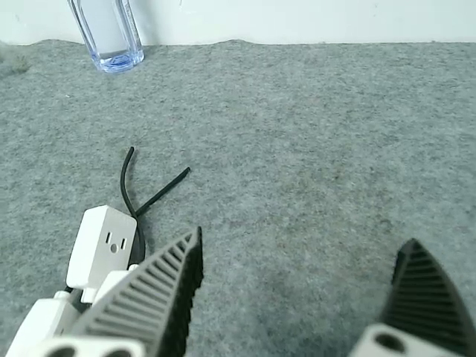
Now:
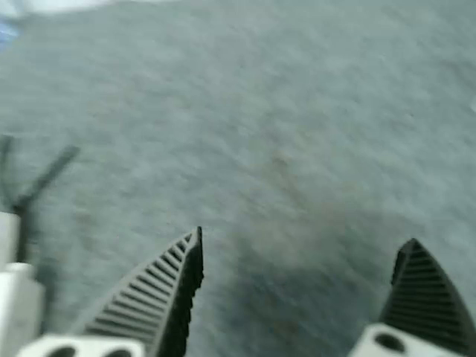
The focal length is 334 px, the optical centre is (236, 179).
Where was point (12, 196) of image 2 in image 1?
[133, 203]
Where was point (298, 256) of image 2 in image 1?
hidden
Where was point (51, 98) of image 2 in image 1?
[172, 122]
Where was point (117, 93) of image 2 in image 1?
[229, 125]
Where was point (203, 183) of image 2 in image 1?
[302, 223]
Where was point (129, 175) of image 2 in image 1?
[233, 203]
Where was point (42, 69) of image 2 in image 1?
[166, 95]
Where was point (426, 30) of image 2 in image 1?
out of view
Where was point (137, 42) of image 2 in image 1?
[251, 81]
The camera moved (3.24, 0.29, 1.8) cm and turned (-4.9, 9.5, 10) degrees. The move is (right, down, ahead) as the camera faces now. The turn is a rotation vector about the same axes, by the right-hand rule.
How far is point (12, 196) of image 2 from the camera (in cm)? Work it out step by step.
Same point in image 1: (133, 203)
Lens distortion: small
Without the rotation = (133, 203) rotated by (4.9, -9.5, -10) degrees = (73, 199)
Shift in x = 73 - 12 = 61 px
Pixels from centre = 73 - 236 = -163 px
Depth = (focal length * move right - pixels from centre * move ahead) / shift = (334 * 3.24 - (-163) * 1.8) / 61 = (1082.16 - (-293.4)) / 61 = 1375.56 / 61 = 22.6 cm
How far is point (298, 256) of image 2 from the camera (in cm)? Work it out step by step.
Same point in image 1: hidden, so can't triangulate
Depth ~ 19.6 cm
